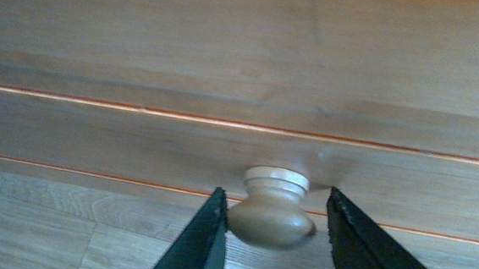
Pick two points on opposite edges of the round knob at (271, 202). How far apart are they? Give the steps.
Physical size ~ 2.1 cm
Endpoints: (271, 166), (271, 249)
Size in pixels = 249 - 166 = 83 px
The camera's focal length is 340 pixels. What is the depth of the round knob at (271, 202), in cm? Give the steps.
Distance from the camera = focal length * physical size / size in pixels = 340 * 2.1 / 83 = 8.6 cm
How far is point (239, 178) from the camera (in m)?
0.104
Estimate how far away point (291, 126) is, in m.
0.073
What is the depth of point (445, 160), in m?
0.075
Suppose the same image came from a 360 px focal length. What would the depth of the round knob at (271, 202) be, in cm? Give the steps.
Distance from the camera = focal length * physical size / size in pixels = 360 * 2.1 / 83 = 9.1 cm
